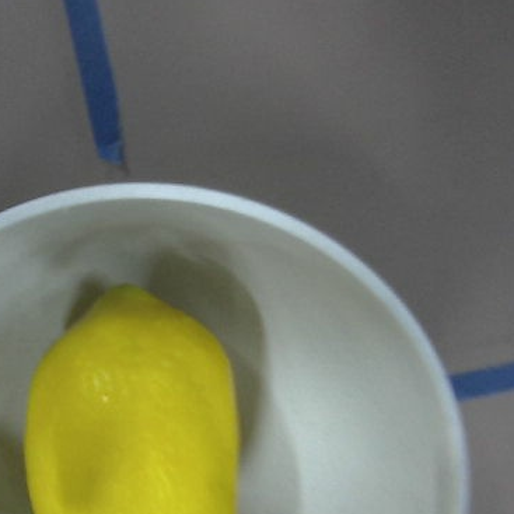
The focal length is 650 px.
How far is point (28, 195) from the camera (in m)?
0.21
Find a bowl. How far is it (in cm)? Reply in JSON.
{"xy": [353, 461], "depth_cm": 19.5}
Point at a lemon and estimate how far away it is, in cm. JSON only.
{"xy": [132, 437], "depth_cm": 15.7}
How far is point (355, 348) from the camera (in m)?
0.18
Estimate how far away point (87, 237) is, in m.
0.19
